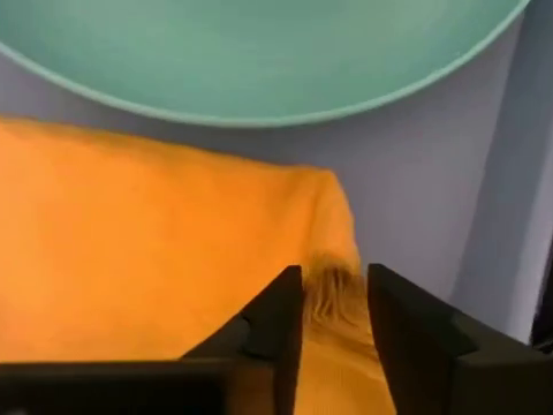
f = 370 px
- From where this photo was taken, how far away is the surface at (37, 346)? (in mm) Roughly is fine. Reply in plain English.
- It's roughly 135 mm from the lens.
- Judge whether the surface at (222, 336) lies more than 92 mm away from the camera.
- Nope.
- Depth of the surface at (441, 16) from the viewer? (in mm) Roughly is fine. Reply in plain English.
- Somewhere near 147 mm.
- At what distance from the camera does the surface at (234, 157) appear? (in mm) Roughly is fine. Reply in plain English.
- 146 mm from the camera.
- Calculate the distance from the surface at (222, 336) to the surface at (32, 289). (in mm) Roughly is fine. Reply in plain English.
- Best guess: 104 mm.
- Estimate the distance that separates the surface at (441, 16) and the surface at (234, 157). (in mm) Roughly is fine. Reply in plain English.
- 101 mm
